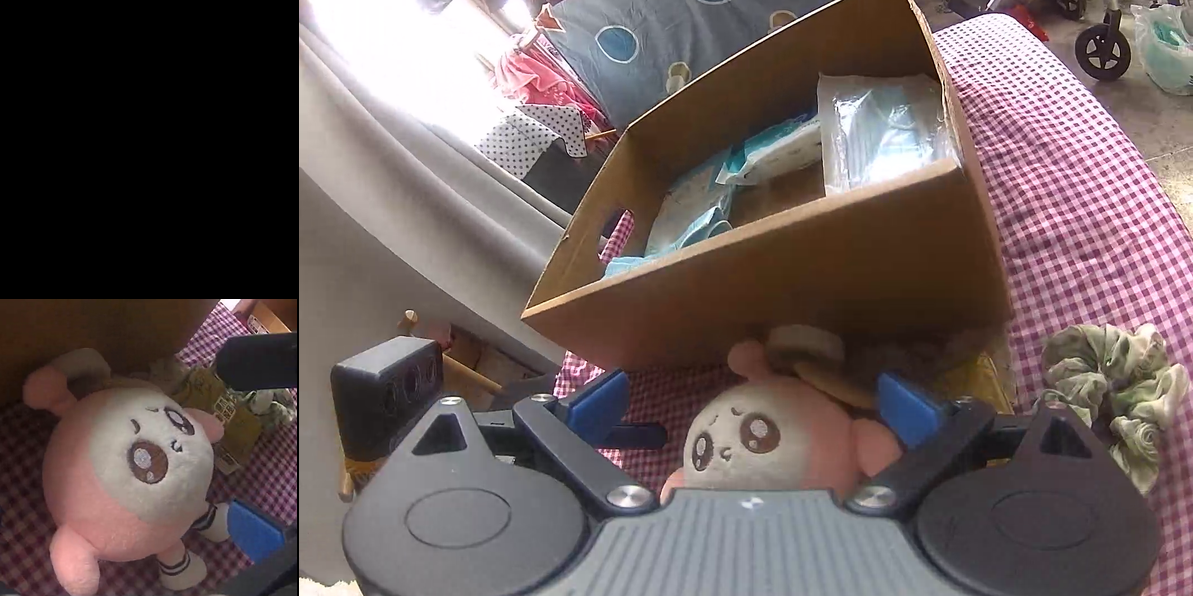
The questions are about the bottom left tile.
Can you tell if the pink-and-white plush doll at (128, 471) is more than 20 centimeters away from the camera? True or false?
false

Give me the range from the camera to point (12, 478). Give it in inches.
7.5

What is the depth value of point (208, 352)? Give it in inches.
13.0

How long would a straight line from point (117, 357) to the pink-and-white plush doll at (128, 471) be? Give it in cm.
11.3

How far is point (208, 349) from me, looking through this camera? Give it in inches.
13.1

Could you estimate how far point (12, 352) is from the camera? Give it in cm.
16.3

